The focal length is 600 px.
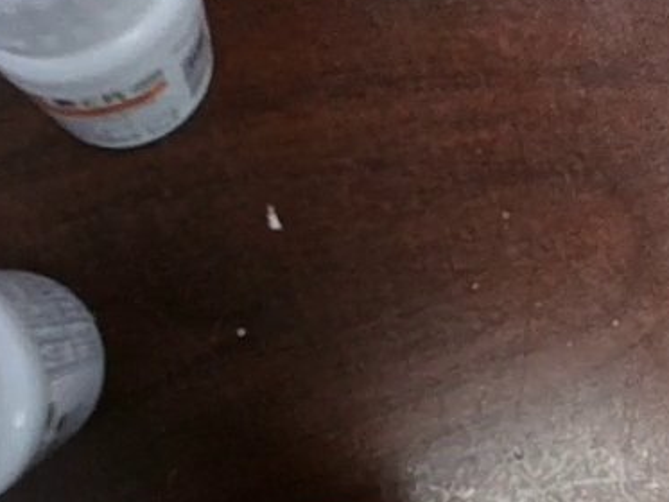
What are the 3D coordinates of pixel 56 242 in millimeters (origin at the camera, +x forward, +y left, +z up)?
(106, 52, 3)

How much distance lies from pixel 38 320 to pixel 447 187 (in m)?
0.077

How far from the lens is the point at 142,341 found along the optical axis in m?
0.107

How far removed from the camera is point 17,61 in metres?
0.067

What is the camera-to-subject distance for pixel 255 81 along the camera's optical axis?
11.3cm

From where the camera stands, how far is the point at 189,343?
0.108 metres

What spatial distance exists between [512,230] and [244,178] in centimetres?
5.3

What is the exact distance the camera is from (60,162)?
10.7cm

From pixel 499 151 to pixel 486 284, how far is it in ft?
0.088

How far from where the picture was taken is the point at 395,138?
0.378 ft

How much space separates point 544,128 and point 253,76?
0.059 metres

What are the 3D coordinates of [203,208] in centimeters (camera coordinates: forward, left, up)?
(11.0, 2.4, 0.8)

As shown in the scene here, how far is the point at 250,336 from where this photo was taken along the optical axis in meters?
0.109

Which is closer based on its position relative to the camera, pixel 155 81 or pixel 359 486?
pixel 155 81

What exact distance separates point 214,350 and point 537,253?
6.6 cm

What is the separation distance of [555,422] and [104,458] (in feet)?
0.298

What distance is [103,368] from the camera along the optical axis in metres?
0.102

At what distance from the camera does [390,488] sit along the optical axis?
11.1 cm

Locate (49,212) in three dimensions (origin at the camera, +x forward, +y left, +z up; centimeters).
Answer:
(10.6, 5.4, 0.8)

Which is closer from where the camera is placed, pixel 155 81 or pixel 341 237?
pixel 155 81
